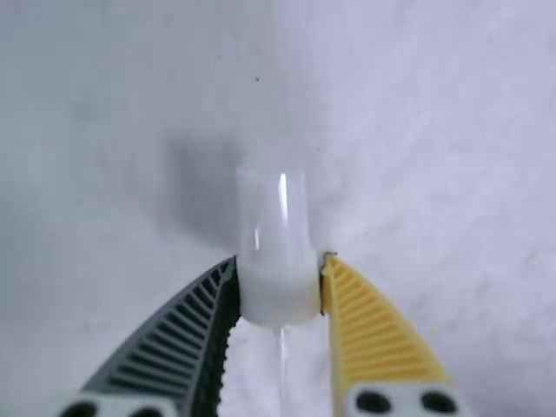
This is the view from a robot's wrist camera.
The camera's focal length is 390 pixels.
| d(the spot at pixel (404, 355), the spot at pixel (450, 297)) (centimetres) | 6.2 |
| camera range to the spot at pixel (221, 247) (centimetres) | 13.1 |
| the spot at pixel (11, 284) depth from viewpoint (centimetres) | 12.9 |
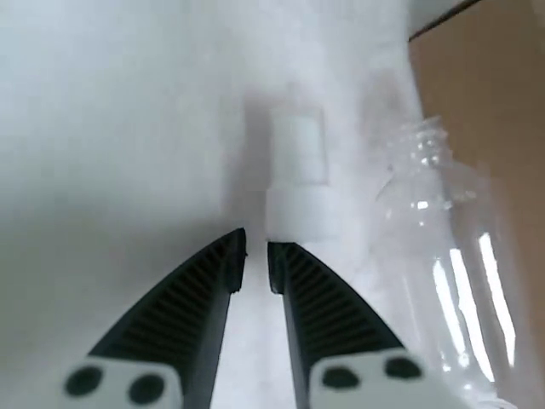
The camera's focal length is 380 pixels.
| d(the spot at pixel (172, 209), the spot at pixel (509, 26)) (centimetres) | 11.7 |
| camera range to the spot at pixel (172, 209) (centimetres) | 12.8 |
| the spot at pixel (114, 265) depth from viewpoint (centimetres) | 12.2 |
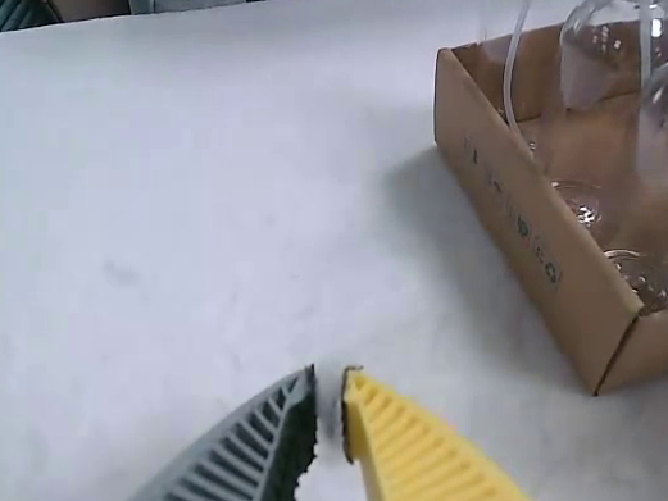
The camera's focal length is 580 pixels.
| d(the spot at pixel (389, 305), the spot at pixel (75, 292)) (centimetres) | 13.6 |
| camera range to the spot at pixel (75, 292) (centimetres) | 25.4 |
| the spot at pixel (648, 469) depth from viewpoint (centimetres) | 17.8 |
